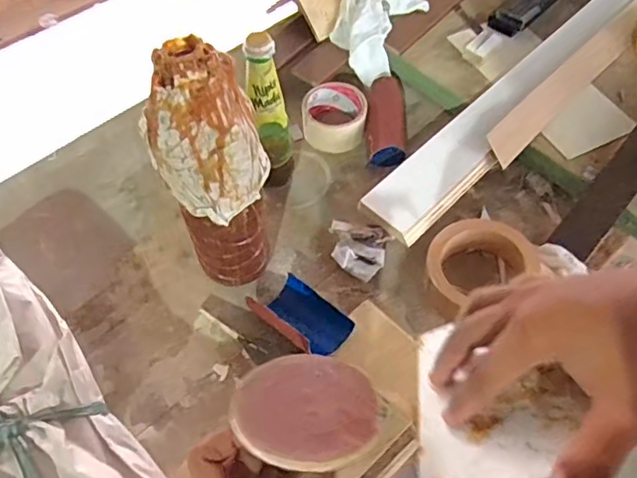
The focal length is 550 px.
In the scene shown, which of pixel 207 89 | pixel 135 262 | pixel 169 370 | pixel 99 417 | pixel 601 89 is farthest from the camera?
pixel 601 89

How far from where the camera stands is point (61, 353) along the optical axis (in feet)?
1.677

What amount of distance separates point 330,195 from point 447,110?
210 millimetres

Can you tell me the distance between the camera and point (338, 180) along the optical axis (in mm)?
743

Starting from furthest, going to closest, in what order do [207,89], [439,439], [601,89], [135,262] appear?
[601,89] → [135,262] → [207,89] → [439,439]

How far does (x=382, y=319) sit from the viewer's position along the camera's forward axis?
61.9 cm

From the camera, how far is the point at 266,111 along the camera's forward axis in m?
0.628

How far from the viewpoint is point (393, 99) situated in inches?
29.79

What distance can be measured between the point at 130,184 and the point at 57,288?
16.8 centimetres

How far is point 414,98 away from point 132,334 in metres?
0.506

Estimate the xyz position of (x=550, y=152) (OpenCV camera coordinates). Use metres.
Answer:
(0.297, -0.110, 0.708)

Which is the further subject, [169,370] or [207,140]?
[169,370]

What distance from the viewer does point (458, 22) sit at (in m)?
0.847

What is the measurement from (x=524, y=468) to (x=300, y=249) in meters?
0.442

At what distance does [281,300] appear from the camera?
2.104 feet

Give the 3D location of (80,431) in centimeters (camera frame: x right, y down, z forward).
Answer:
(-20.2, 16.3, 46.9)

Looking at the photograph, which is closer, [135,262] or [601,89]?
[135,262]

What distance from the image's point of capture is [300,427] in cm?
30.2

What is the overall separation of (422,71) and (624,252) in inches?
14.46

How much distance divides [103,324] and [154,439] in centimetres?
14.9

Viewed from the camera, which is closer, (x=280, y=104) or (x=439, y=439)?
(x=439, y=439)

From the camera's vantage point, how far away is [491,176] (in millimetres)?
740

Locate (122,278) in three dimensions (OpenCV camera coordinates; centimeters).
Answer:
(-23.6, 4.7, 66.5)
